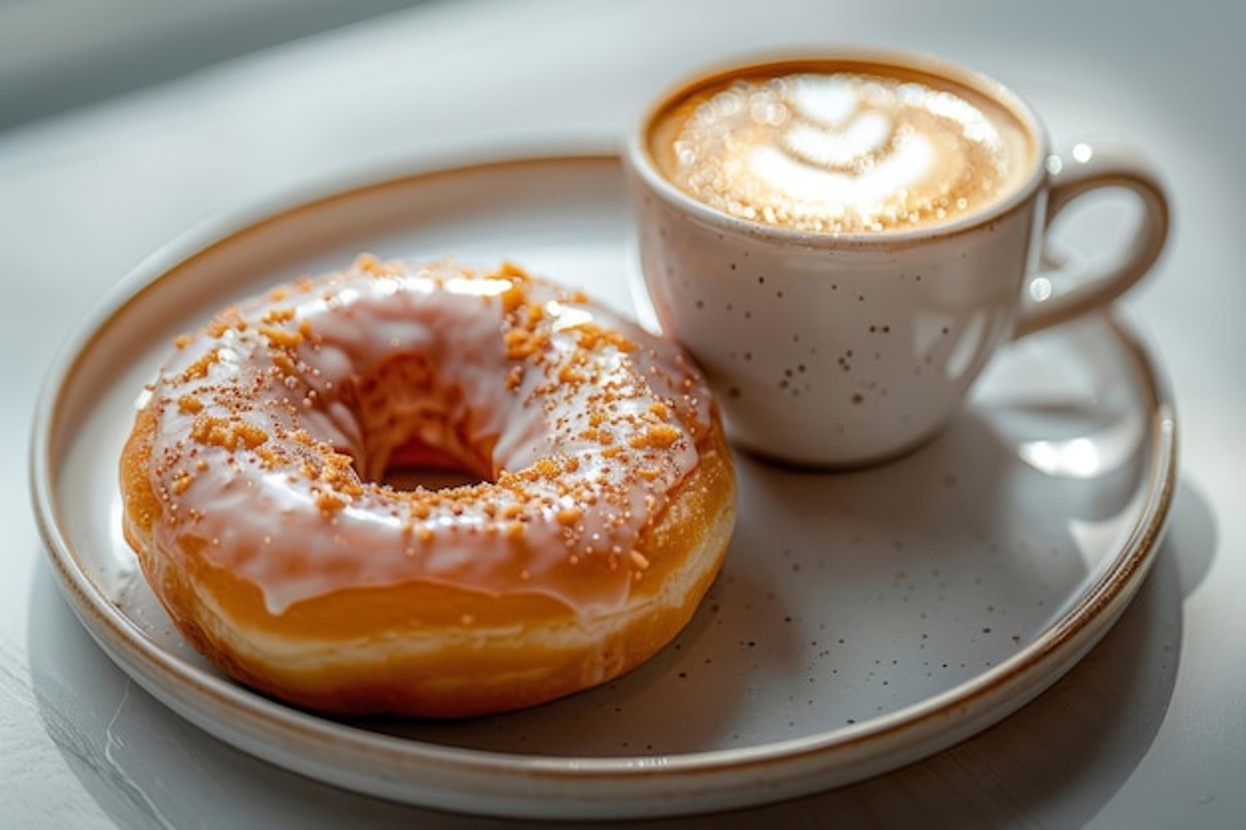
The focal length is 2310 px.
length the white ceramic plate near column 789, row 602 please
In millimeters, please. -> 187
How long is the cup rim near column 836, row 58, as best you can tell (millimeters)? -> 79
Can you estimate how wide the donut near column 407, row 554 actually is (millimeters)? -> 96
